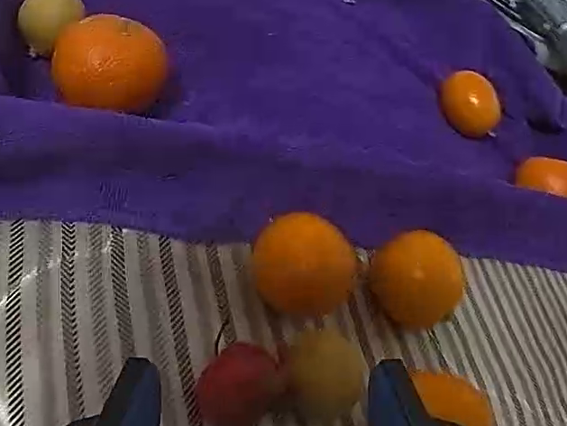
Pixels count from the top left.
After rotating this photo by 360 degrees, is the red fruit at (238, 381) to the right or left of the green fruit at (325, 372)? Left
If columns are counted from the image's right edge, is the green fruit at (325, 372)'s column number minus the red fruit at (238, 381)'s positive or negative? Negative
